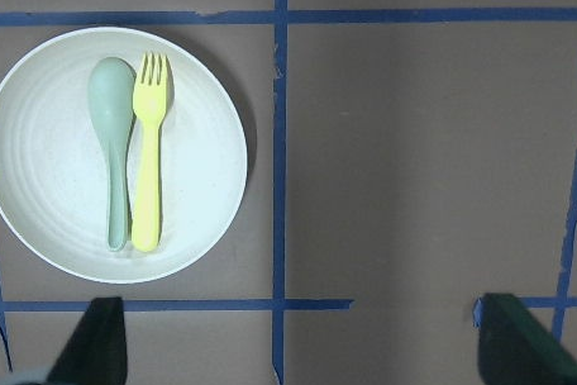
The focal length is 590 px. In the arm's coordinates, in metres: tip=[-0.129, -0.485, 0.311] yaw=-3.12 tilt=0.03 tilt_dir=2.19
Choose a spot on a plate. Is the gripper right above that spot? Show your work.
Plate: at (47, 164)
Where the gripper would land: (276, 126)
Gap right in the picture ~ -0.182 m
Gap up in the picture ~ -0.026 m
Picture right, in the arm's axes = (cos(yaw), sin(yaw)) = (cos(-3.12), sin(-3.12)) = (-1.000, -0.022)
Picture up, in the arm's axes = (-sin(yaw), cos(yaw)) = (0.022, -1.000)
Move = gap right * picture right + gap up * picture up = -0.182 * (-1.000, -0.022) + (-0.026) * (0.022, -1.000) = (0.181, 0.030) m
New position = tip + move = (-0.129, -0.485) + (0.181, 0.030) = (0.052, -0.455) m
Distance to move = sqrt(0.181**2 + 0.030**2) = 0.183 m
Lined up (within 0.02 m)? 0.183 >= 0.02, so no
